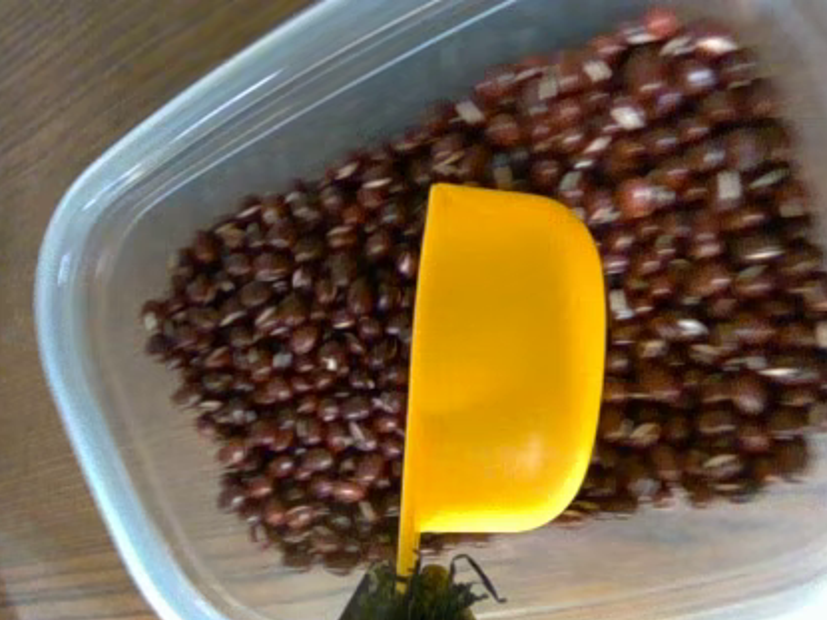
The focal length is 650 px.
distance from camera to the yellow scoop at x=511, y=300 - 9.5 cm
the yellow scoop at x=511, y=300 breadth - 2.9 cm
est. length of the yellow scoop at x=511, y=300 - 5.4 cm
